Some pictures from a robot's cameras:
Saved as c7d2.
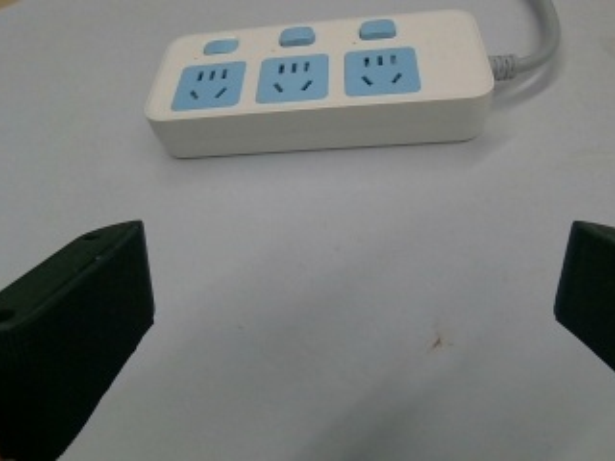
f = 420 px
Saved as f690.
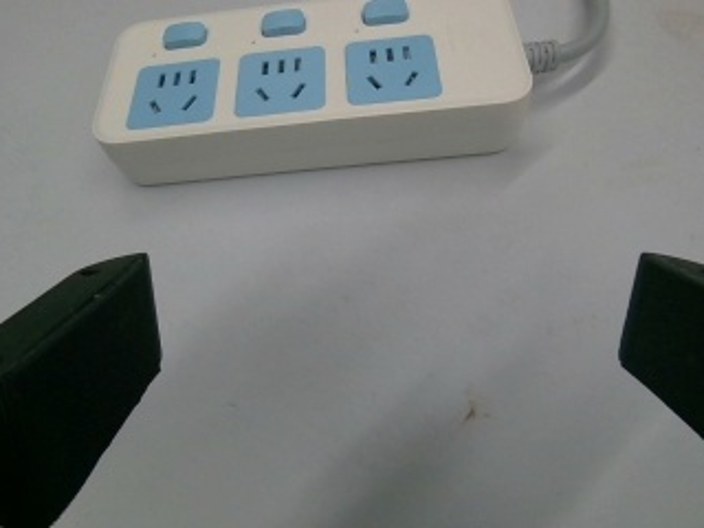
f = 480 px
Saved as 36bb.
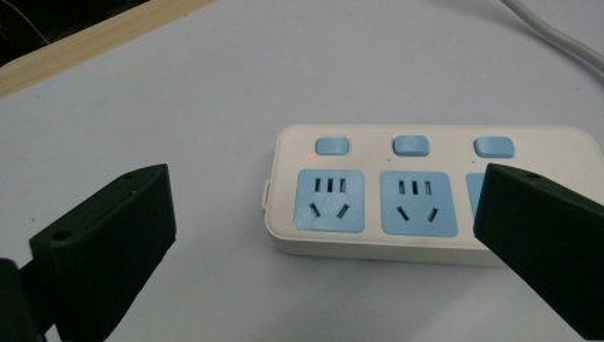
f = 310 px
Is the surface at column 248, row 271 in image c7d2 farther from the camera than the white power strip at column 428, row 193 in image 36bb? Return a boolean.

true

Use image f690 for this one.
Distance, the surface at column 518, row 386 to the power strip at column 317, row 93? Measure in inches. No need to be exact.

5 inches

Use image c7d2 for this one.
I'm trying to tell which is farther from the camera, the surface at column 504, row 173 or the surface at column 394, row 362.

the surface at column 504, row 173

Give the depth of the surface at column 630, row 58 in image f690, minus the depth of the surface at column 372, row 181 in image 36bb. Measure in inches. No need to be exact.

2 inches

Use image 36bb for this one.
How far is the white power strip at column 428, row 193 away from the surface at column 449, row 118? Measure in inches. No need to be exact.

3 inches

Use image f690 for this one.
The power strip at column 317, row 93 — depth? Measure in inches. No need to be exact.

7 inches

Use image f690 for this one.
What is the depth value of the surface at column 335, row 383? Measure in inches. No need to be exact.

6 inches

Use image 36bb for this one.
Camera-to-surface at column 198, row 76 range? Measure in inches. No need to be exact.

10 inches

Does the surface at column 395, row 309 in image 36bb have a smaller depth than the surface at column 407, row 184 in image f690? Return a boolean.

true

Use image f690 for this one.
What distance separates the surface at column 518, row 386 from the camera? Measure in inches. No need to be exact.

6 inches

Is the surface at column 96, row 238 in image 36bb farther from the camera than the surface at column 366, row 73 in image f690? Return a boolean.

false

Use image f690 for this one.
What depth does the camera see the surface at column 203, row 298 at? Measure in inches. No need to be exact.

7 inches

